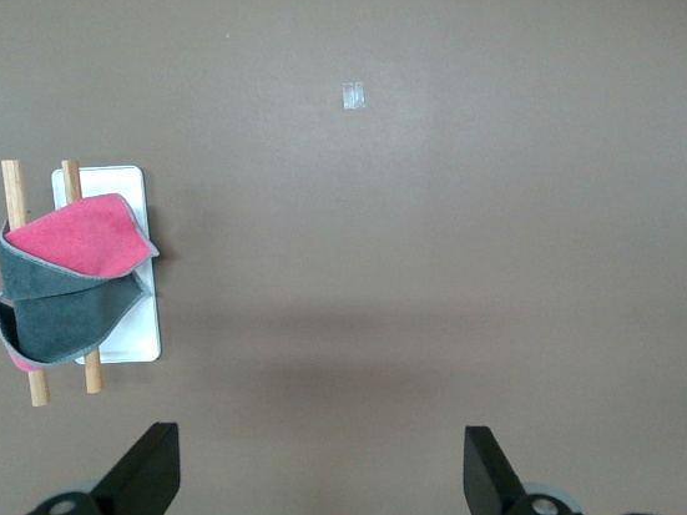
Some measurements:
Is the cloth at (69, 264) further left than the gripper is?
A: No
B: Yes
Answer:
B
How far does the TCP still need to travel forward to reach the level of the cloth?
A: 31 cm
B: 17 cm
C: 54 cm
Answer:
A
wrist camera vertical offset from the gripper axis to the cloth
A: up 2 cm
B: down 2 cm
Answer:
A
